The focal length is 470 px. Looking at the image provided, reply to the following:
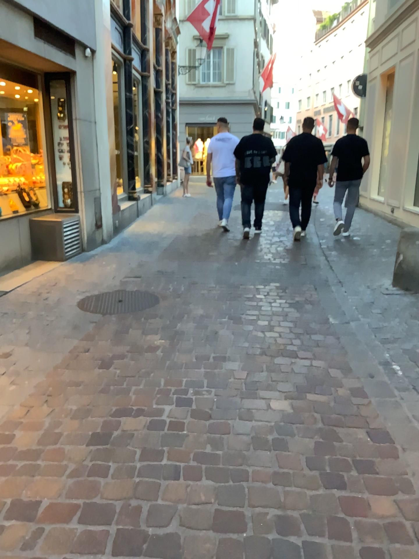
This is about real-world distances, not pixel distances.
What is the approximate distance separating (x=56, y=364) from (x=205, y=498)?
4.84 feet

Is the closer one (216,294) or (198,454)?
(198,454)

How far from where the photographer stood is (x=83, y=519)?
1.62 metres

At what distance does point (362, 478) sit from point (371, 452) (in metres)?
0.19

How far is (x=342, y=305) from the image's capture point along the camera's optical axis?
3949 mm

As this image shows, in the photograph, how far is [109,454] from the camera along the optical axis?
6.45ft

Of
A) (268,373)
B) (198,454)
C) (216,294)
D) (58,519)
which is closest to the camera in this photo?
(58,519)

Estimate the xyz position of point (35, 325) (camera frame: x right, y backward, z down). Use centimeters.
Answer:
(-129, -348, 39)

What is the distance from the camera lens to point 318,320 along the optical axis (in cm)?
357

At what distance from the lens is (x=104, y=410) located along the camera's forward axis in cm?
232

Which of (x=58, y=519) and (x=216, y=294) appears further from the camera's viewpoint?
(x=216, y=294)

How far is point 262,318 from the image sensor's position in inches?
141

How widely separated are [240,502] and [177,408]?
70cm

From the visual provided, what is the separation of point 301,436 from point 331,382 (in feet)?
1.99

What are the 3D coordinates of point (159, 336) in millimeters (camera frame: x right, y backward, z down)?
(-341, -3236, 435)

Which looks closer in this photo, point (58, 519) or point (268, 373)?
point (58, 519)

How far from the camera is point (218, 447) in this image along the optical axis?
79.6 inches

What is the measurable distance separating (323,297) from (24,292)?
2731mm

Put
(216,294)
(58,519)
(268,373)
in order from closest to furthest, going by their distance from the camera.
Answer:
(58,519) < (268,373) < (216,294)

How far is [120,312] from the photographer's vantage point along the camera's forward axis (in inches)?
148

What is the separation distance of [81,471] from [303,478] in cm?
88

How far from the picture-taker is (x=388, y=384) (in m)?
2.63

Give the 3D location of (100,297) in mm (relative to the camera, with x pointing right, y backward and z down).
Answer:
(-967, -4180, 211)
